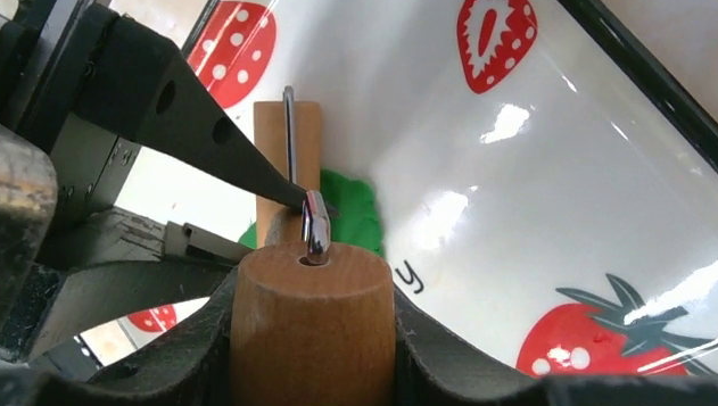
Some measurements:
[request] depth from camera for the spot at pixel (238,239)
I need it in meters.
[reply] The estimated depth of the spot at pixel (238,239) from the camera is 0.289 metres.
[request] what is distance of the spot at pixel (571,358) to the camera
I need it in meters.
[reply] In camera coordinates, the spot at pixel (571,358) has a depth of 0.205 metres.
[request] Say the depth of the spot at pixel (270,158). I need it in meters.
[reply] The picture puts the spot at pixel (270,158) at a depth of 0.207 metres.
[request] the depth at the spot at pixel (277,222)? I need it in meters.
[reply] From where the picture was taken, the spot at pixel (277,222) is about 0.178 metres away.
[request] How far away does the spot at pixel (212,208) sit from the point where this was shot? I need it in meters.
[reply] The distance from the camera to the spot at pixel (212,208) is 0.294 metres.
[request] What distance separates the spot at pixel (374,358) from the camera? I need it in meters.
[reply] The spot at pixel (374,358) appears at a camera distance of 0.079 metres.
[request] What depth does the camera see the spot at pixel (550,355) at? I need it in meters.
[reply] From where the picture was taken, the spot at pixel (550,355) is about 0.209 metres away.
